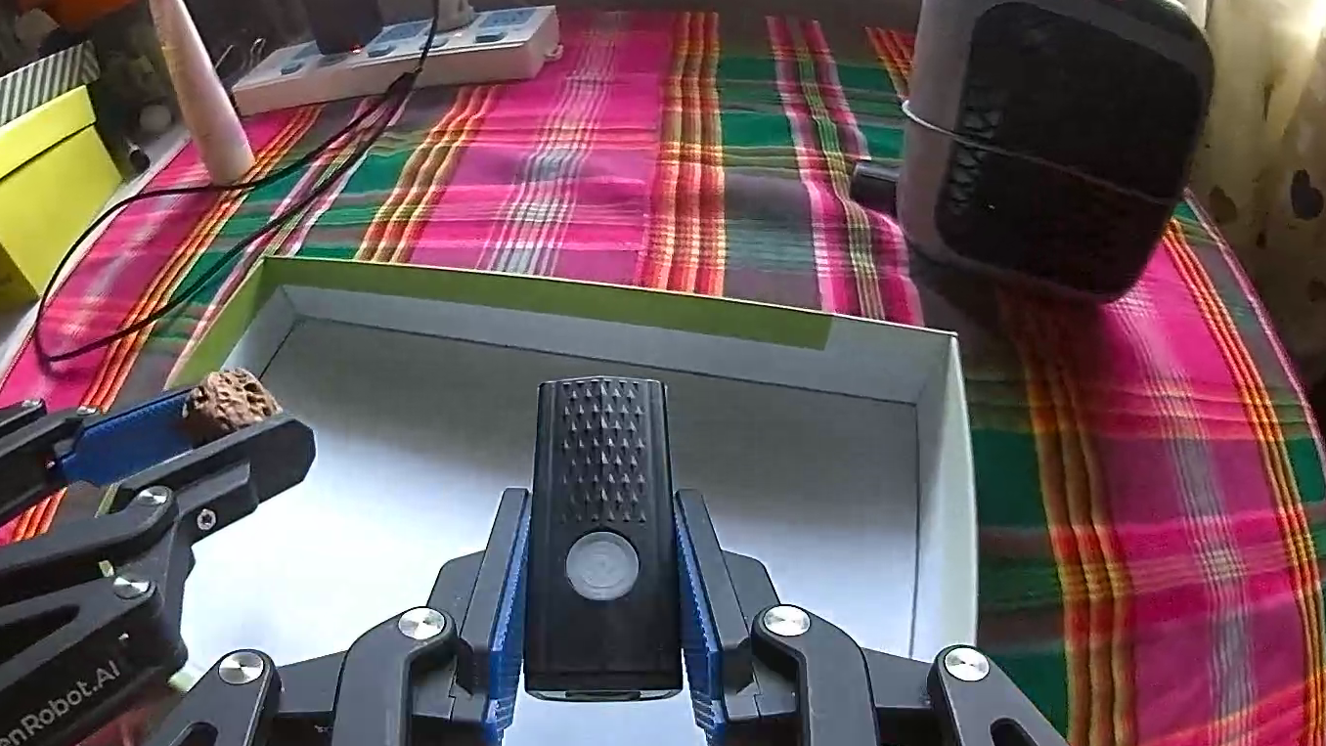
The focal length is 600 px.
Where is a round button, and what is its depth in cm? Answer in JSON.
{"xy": [601, 563], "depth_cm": 10.4}
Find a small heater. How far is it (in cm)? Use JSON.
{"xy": [1064, 82], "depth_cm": 13.1}
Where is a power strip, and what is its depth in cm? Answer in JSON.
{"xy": [504, 42], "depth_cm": 33.3}
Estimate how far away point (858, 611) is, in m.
0.14
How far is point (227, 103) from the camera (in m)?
0.30
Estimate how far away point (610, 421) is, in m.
0.12
